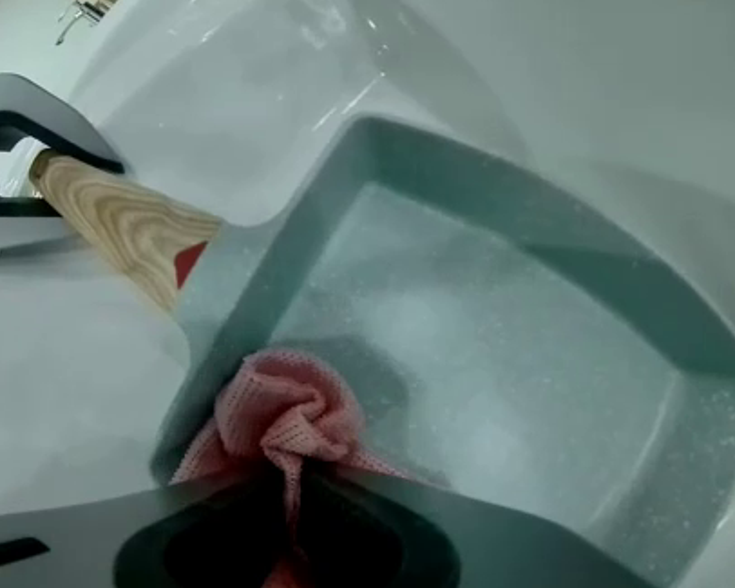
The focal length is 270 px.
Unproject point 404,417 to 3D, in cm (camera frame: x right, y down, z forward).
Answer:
(1.6, 4.9, 10.5)

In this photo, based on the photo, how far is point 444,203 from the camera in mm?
118

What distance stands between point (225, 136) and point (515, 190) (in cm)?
16.9

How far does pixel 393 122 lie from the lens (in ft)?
0.318

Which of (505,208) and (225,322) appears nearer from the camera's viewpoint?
(225,322)

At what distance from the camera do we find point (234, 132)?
0.513ft

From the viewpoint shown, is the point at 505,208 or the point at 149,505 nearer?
the point at 149,505

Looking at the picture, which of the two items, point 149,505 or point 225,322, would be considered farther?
point 225,322

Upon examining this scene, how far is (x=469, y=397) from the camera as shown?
0.346ft

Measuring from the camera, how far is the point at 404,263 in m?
0.117

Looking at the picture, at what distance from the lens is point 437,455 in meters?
0.101

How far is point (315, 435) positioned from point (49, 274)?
236mm

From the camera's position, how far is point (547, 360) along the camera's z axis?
0.107 meters

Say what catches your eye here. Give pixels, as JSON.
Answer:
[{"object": "crumpled pink mesh scrubber", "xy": [274, 409]}]

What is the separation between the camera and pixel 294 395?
10.1 centimetres

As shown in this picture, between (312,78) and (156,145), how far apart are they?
0.112 meters

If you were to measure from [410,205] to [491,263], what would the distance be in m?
0.042

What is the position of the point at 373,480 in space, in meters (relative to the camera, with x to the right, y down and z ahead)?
(0.005, 0.060, 0.078)
